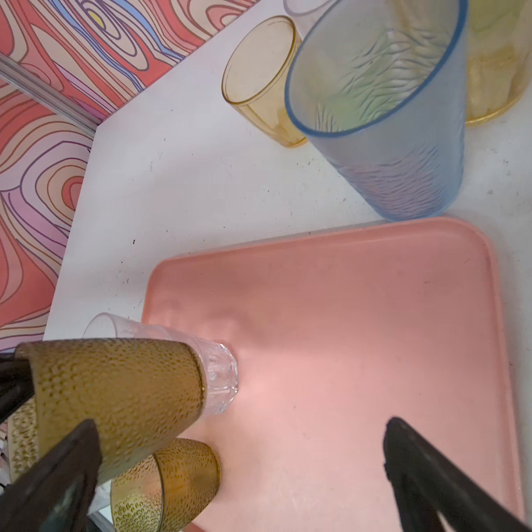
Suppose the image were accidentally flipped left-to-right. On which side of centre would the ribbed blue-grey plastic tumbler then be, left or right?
left
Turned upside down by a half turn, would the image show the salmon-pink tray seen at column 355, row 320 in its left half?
yes
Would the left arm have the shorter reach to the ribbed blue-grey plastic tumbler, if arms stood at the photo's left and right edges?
no
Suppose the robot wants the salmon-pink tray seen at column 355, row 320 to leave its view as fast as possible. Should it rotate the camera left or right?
left
